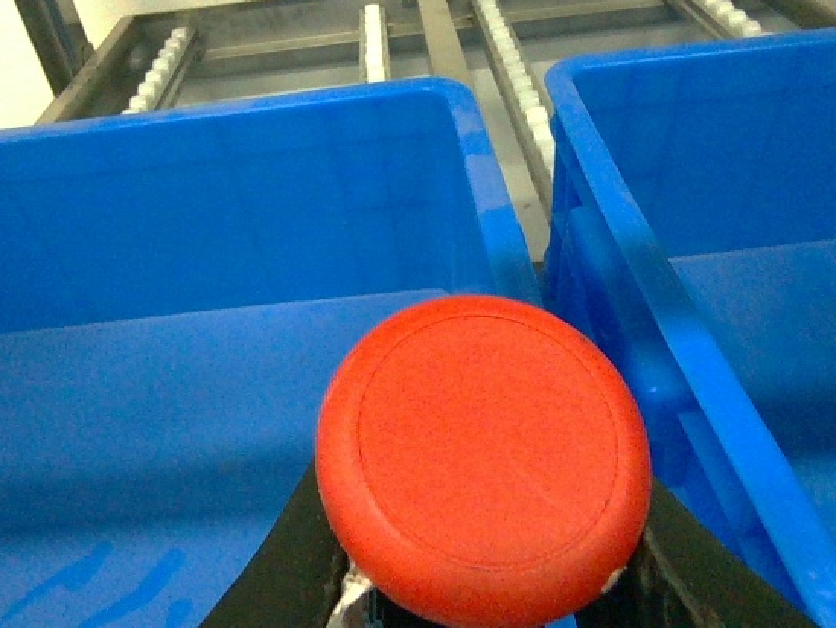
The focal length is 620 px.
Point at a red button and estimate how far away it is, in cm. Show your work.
Pixel: (485, 453)
Edges: (315, 461), (649, 461)
Size in pixels = 649 - 315 = 334 px
Actual size: about 3.5 cm
Distance from the camera = focal length * actual size / size in pixels = 620 * 3.5 / 334 = 6.5 cm
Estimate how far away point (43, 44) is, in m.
0.753
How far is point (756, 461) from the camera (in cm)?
16.6
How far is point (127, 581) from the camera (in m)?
0.321
